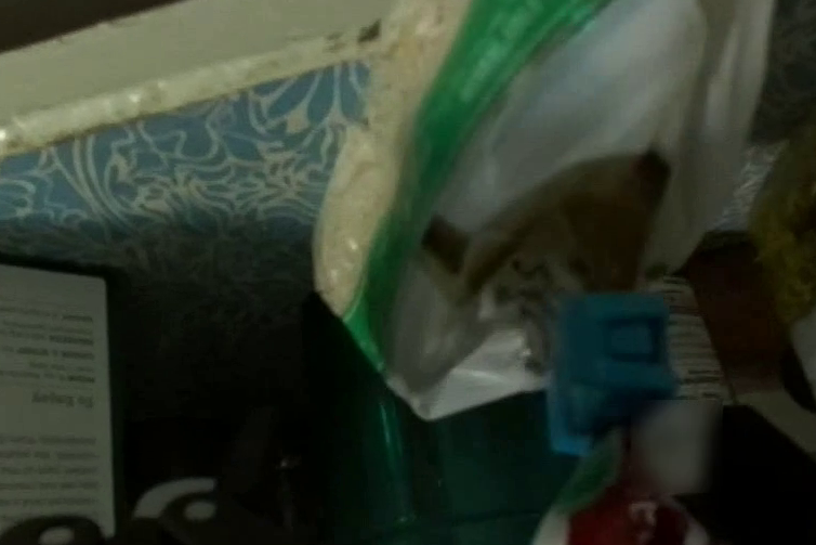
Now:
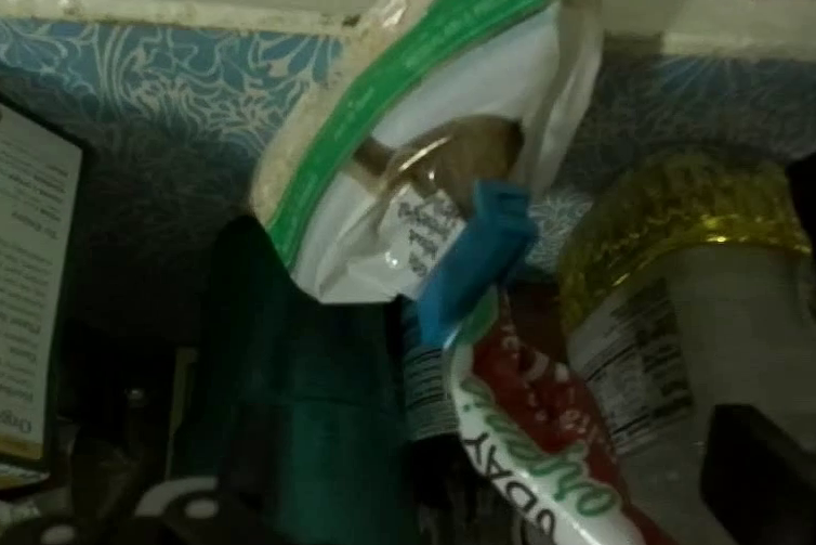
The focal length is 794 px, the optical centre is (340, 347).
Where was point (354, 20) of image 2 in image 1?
[373, 31]
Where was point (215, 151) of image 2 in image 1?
[259, 231]
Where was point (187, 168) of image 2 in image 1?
[236, 257]
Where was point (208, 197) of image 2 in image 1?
[273, 278]
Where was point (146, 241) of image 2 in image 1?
[225, 334]
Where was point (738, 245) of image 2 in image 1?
out of view
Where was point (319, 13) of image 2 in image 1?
[323, 37]
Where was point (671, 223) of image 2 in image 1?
out of view
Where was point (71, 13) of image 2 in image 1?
[16, 145]
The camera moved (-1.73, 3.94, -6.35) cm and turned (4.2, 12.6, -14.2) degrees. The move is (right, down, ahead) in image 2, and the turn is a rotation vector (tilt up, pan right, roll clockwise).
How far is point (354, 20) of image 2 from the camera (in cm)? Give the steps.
Match in image 1: (373, 31)
Lens distortion: small
Without the rotation = (373, 31) rotated by (-4.2, -12.6, 14.2) degrees = (269, 91)
Disparity in x = 269 - 354 = -85 px
Pixels from centre = 269 - 340 = -71 px
Depth = (focal length * move right - pixels from centre * move ahead) / disparity = (794 * (-1.73) - (-71) * (-6.35)) / (-85) = (-1373.62 - 450.85) / (-85) = -1824.47 / (-85) = 21.5 cm
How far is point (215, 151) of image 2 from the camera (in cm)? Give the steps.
Match in image 1: (259, 231)
Lens distortion: small
Without the rotation = (259, 231) rotated by (-4.2, -12.6, 14.2) degrees = (104, 247)
Disparity in x = 104 - 215 = -111 px
Pixels from centre = 104 - 340 = -236 px
Depth = (focal length * move right - pixels from centre * move ahead) / disparity = (794 * (-1.73) - (-236) * (-6.35)) / (-111) = (-1373.62 - 1498.6) / (-111) = -2872.22 / (-111) = 25.9 cm
